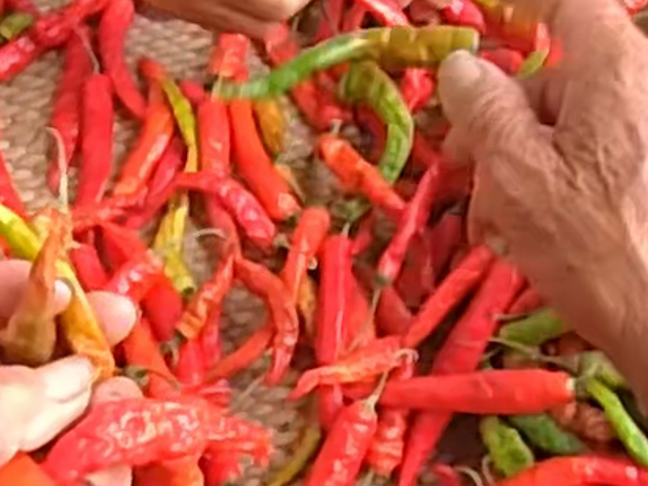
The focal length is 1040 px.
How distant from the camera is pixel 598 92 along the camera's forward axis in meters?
0.277

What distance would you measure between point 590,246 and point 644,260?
0.013 meters

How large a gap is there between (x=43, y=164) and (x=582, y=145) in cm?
37.4

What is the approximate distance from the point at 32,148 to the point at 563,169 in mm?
385

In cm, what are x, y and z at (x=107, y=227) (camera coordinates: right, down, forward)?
(-10.7, -0.8, 51.8)

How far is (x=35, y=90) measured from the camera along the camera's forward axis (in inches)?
23.62

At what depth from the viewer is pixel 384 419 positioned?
45.3cm

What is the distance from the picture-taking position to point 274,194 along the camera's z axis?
530 mm

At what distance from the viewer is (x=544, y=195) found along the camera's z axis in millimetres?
270

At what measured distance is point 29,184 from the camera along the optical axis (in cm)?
56.0

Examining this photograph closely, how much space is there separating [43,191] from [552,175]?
354 millimetres

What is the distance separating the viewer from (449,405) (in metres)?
0.437

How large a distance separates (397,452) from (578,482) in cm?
8.0

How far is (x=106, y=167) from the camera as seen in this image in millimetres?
550

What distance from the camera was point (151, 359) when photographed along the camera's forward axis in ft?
1.488

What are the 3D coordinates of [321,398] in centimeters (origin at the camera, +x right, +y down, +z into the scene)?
(-0.1, 6.7, 46.0)

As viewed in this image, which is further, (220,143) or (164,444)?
(220,143)

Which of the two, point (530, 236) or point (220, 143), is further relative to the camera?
point (220, 143)

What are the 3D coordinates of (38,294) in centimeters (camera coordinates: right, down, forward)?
(-7.6, 1.4, 28.0)

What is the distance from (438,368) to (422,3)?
20.8 centimetres
